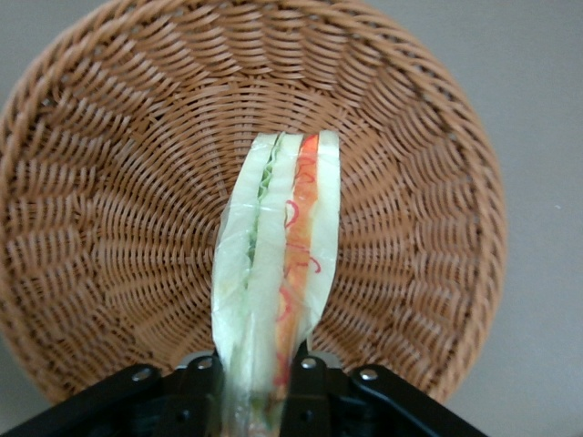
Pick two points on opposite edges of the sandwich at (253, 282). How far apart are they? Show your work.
Actual size ~ 4.8 cm
Opposite edges: (212, 280), (331, 286)
Size in pixels = sqrt((331 - 212)**2 + (286 - 280)**2) = 119 px
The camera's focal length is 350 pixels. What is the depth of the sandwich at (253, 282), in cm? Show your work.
Distance from the camera = focal length * actual size / size in pixels = 350 * 4.8 / 119 = 14.1 cm
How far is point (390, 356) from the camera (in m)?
0.235
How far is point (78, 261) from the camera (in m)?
0.235
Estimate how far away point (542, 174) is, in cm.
23.7
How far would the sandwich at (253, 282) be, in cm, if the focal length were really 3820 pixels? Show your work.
Distance from the camera = focal length * actual size / size in pixels = 3820 * 4.8 / 119 = 154.1 cm
